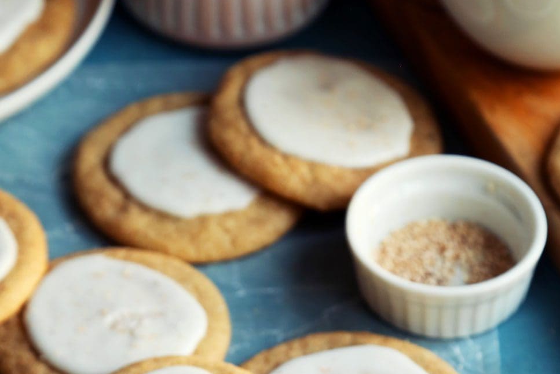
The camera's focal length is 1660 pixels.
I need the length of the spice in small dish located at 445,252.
About 0.049m.

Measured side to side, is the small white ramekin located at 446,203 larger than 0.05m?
yes

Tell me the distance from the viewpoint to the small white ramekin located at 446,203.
Roughly 0.614m from the viewpoint.

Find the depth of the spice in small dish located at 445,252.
About 0.602m from the camera.

